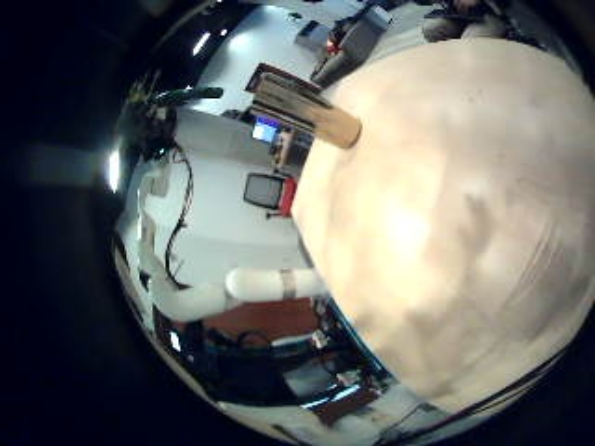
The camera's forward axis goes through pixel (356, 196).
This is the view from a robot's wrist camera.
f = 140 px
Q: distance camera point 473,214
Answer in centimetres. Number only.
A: 15.1
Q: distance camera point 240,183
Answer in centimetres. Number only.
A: 181.4
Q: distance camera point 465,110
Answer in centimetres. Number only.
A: 16.9
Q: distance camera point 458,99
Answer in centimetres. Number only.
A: 17.9
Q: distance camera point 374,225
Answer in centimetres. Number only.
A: 27.5
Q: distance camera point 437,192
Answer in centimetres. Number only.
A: 19.5
